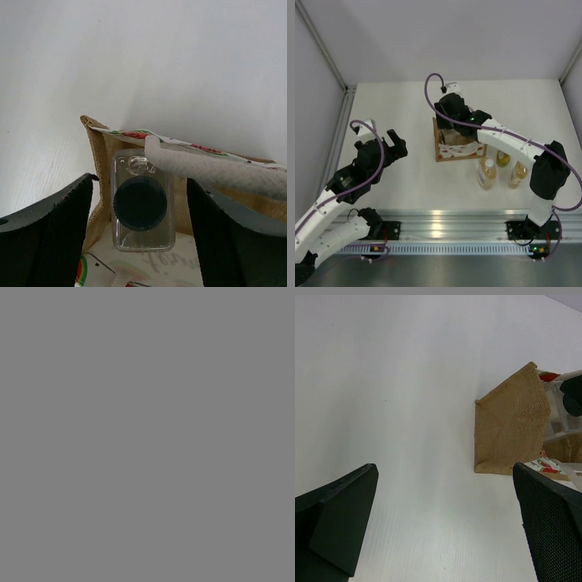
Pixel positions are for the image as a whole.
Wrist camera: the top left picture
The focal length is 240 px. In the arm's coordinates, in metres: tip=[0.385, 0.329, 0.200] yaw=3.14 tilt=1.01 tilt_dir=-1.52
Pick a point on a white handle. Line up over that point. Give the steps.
White handle: at (222, 173)
Where the gripper would land: (138, 177)
Offset right in the picture ~ 0.044 m
Offset up in the picture ~ 0.002 m
Picture right, in the arm's axes = (cos(yaw), sin(yaw)) = (cos(3.14), sin(3.14)) = (-1.000, 0.002)
Picture up, in the arm's axes = (-sin(yaw), cos(yaw)) = (-0.002, -1.000)
Move = offset right * picture right + offset up * picture up = 0.044 * (-1.000, 0.002) + 0.002 * (-0.002, -1.000) = (-0.044, -0.002) m
New position = tip + move = (0.385, 0.329) + (-0.044, -0.002) = (0.341, 0.327) m
Length of the move = sqrt((-0.044)**2 + (-0.002)**2) = 0.044 m
Already lined up (within 0.02 m)? 0.044 >= 0.02, so no
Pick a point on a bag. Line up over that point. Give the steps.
Bag: at (97, 143)
Where the gripper would land: (138, 177)
Offset right in the picture ~ -0.037 m
Offset up in the picture ~ 0.027 m
Picture right, in the arm's axes = (cos(yaw), sin(yaw)) = (cos(3.14), sin(3.14)) = (-1.000, 0.002)
Picture up, in the arm's axes = (-sin(yaw), cos(yaw)) = (-0.002, -1.000)
Move = offset right * picture right + offset up * picture up = -0.037 * (-1.000, 0.002) + 0.027 * (-0.002, -1.000) = (0.037, -0.027) m
New position = tip + move = (0.385, 0.329) + (0.037, -0.027) = (0.422, 0.302) m
Length of the move = sqrt(0.037**2 + (-0.027)**2) = 0.046 m
Already lined up (within 0.02 m)? 0.046 >= 0.02, so no
